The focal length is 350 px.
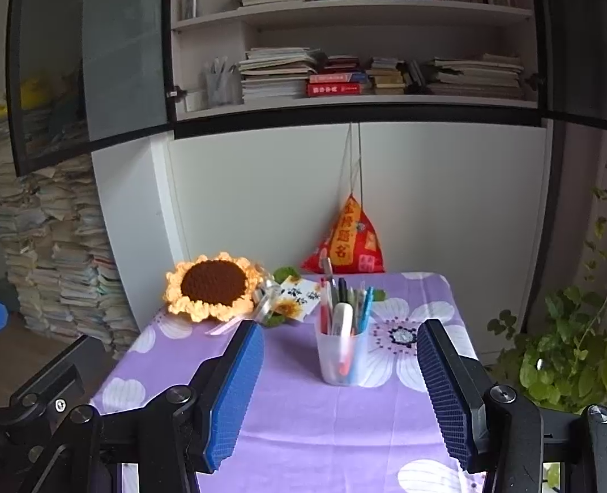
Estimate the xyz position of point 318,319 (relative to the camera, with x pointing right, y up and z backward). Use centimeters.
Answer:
(2.0, -10.0, -47.2)

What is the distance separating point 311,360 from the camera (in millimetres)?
519

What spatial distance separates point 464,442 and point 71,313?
1.635m

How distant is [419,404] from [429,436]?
0.055 metres

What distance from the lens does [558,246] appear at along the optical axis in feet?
2.729

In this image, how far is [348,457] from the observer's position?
350 millimetres

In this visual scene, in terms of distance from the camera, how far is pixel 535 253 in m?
0.876

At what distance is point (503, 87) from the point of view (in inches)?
31.93

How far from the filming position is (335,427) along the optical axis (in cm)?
39.5

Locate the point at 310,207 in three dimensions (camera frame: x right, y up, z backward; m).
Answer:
(0.018, 0.102, -0.914)

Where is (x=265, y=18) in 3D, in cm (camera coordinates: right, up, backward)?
(-12.5, 63.9, -83.4)

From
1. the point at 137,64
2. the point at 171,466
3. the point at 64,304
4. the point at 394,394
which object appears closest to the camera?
the point at 171,466

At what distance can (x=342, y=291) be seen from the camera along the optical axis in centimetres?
46.9

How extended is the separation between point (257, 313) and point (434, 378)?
1.690 ft

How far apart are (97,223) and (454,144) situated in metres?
1.134

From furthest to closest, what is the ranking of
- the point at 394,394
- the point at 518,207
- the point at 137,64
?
the point at 518,207
the point at 137,64
the point at 394,394

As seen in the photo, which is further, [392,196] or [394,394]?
[392,196]

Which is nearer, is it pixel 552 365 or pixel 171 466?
pixel 171 466

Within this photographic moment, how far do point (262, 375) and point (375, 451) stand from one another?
208 mm

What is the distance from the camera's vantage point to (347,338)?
0.421 metres

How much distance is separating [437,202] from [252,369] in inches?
33.55

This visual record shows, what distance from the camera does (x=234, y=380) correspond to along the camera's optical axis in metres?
0.092

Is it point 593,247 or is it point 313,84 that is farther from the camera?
point 313,84
